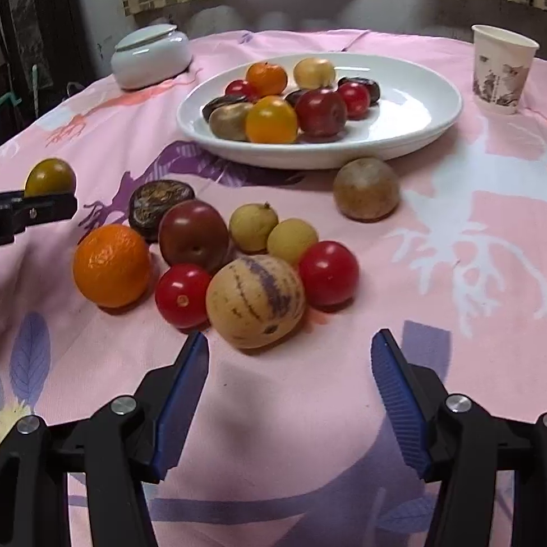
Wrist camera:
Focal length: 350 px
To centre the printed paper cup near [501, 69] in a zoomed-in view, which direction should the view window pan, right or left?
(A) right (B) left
A

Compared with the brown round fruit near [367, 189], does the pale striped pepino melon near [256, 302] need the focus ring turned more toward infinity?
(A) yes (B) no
B

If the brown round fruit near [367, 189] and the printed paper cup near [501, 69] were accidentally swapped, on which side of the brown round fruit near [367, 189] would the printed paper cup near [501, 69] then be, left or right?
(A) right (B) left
B

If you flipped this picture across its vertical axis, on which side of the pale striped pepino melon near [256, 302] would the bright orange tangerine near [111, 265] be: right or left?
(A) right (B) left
A

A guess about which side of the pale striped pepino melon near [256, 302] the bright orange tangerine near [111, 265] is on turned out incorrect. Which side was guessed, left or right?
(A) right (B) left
A

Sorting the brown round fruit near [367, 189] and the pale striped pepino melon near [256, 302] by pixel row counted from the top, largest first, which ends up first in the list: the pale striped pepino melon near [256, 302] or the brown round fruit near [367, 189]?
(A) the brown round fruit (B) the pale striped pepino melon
B

